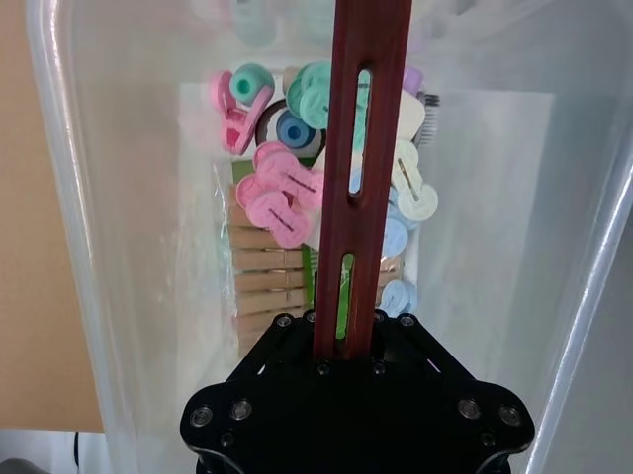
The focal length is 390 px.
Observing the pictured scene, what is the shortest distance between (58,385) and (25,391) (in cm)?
3.5

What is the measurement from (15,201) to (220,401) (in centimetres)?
34.9

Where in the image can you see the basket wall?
[69,197]

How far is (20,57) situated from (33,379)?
309 millimetres

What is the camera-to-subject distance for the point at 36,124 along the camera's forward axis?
33.8 cm

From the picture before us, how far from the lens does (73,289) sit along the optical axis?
373mm

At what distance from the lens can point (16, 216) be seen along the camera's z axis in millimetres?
349

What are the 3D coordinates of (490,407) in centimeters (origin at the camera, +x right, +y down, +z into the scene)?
(5.0, 4.9, 10.9)

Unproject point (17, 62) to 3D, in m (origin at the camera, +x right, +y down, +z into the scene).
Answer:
(-0.254, -0.149, 0.328)

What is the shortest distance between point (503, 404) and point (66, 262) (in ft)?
1.276

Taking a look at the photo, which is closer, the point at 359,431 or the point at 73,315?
the point at 359,431

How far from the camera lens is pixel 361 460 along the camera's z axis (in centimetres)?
9.5

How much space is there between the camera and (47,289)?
372 mm

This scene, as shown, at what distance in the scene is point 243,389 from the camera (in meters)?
0.116

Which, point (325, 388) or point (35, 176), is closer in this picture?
point (325, 388)

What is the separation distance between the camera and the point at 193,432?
4.03 inches

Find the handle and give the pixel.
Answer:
(361,129)

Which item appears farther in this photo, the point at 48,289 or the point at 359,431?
the point at 48,289

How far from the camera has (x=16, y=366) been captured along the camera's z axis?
0.391 metres
